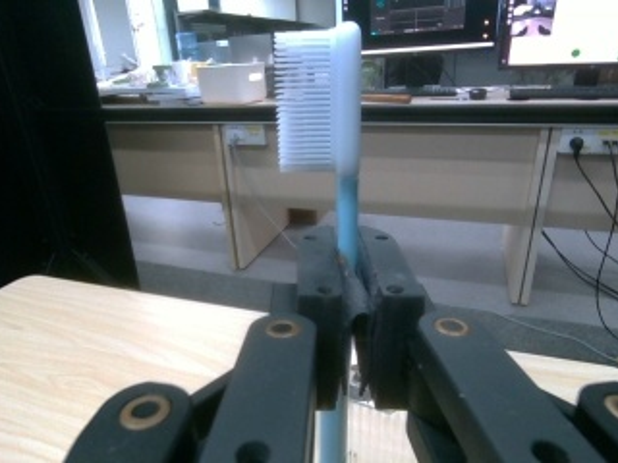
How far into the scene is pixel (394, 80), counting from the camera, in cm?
185.9cm

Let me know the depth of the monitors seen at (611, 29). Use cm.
143.3cm

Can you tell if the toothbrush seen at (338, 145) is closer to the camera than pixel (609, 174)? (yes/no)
Yes

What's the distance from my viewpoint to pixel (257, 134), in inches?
64.7in

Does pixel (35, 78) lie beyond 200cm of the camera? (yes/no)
No

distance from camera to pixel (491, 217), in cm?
150.2cm

